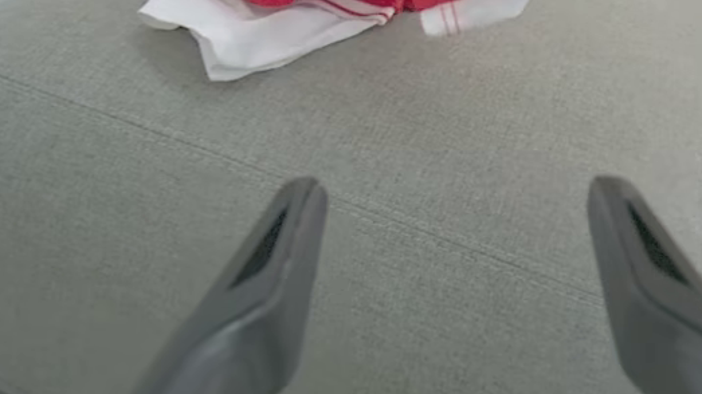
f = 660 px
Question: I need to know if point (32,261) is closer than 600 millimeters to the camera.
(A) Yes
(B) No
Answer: A

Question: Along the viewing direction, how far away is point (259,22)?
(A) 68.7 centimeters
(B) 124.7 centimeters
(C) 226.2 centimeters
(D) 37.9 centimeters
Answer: D

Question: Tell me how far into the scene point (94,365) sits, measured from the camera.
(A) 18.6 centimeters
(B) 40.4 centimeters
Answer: B

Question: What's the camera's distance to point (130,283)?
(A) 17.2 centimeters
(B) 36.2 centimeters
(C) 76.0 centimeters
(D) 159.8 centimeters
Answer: B

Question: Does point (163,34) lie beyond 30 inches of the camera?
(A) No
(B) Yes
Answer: A

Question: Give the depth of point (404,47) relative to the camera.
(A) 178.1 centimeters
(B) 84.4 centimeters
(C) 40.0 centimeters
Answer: C

